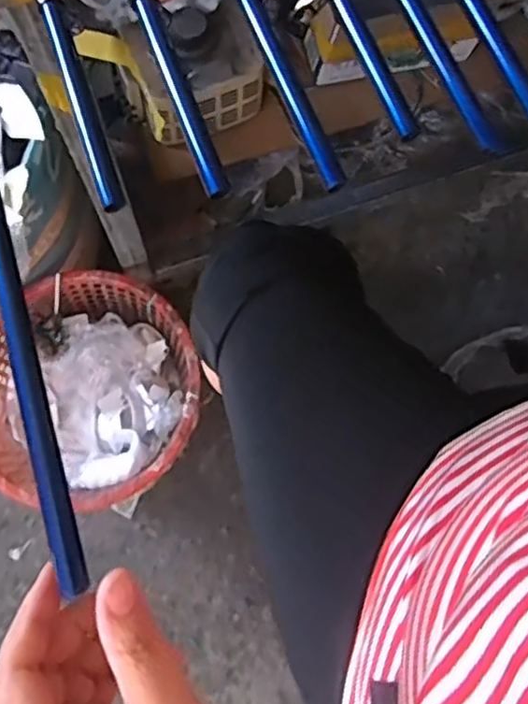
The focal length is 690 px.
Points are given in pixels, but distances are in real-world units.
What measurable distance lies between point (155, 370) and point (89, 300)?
0.132 meters

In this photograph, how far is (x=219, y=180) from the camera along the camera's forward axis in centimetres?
31.4

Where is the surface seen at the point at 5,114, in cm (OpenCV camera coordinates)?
(-30.3, -28.2, 74.8)

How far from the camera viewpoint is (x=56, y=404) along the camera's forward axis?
0.912 meters

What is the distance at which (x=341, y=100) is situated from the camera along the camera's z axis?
1.072 meters

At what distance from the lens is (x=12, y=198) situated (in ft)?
2.401

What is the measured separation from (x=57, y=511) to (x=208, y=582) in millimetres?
813

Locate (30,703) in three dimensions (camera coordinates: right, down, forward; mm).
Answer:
(-83, 117, 263)

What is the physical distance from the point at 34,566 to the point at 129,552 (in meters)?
0.142

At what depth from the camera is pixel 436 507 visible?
0.445m

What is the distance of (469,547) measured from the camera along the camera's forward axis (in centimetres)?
38.0

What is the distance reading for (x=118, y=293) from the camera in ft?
2.942

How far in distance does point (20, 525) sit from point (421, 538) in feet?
2.622

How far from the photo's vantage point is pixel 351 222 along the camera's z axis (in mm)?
1136

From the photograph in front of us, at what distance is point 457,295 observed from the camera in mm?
1148

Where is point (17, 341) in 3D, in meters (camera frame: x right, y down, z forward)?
(-0.107, -0.008, 0.296)
